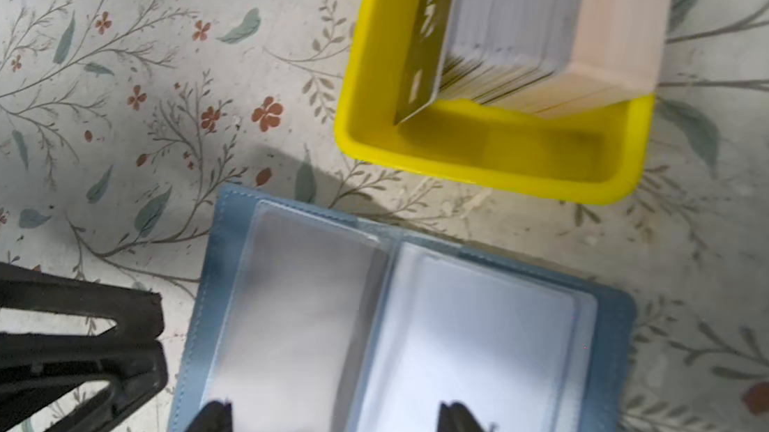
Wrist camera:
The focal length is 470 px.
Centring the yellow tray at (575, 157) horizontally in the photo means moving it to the left.
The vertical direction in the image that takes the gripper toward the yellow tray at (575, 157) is up.
